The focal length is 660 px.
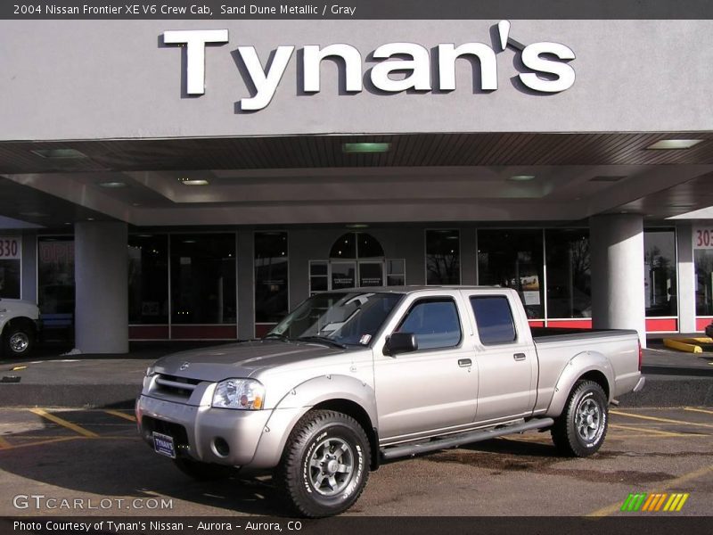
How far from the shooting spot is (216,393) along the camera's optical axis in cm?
512

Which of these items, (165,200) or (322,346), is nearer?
(322,346)

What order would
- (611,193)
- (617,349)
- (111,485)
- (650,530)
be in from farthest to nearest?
(611,193) > (617,349) > (111,485) > (650,530)

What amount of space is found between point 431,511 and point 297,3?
7118mm

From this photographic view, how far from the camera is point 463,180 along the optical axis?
55.4 ft

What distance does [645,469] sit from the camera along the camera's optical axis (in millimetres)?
6789

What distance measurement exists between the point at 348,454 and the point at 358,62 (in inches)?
221

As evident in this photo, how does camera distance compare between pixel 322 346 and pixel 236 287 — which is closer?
pixel 322 346

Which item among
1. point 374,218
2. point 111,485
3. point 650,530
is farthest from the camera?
point 374,218

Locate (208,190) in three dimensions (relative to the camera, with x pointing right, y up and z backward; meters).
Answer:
(-3.75, 1.96, -16.77)

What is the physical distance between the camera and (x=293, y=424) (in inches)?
200

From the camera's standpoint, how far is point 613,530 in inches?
198

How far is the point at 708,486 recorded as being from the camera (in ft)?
20.2

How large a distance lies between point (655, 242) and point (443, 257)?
7021 mm

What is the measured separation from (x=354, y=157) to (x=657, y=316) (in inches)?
592

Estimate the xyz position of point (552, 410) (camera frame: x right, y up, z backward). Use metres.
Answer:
(2.08, -1.52, -7.00)

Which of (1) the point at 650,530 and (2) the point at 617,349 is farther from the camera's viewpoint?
(2) the point at 617,349

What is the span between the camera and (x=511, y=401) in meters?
6.61

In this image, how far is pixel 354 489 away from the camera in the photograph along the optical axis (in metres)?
5.31

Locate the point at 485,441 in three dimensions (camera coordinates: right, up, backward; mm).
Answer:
(1595, -2157, -8164)

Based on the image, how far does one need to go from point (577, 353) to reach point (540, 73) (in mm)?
3998

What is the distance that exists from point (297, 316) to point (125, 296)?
11.8m

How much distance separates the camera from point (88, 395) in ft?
34.8
